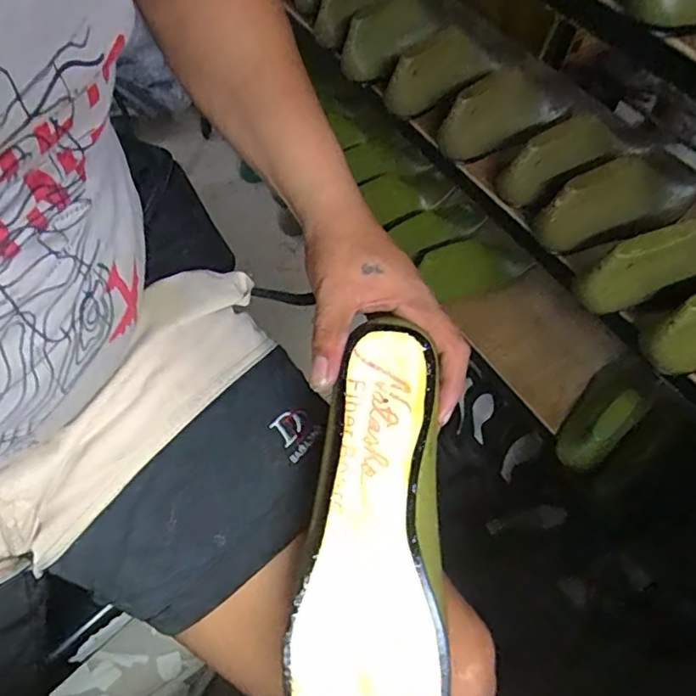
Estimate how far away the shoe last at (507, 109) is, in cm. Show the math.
Endpoints: (438, 147), (544, 92)
Physical size ≈ 14.9 cm
Size in the image = √((544 − 438)² + (147 − 92)²) = 119 px
Focal length ≈ 570 px
Distance from the camera = focal length × physical size / size in the image = 570 × 14.9 / 119 = 71.4 cm
